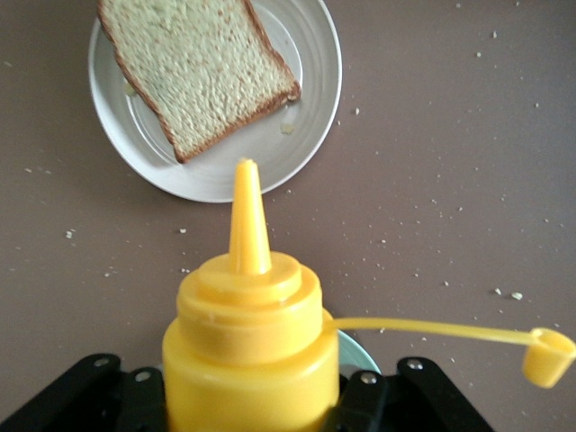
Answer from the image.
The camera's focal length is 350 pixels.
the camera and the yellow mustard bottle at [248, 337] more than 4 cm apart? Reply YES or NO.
YES.
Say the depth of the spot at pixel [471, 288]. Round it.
31 cm.
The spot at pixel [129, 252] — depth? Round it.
32 cm.
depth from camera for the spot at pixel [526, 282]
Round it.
31 cm.
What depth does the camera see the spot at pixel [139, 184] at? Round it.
31 cm.
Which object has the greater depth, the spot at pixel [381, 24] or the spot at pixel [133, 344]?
The spot at pixel [133, 344].
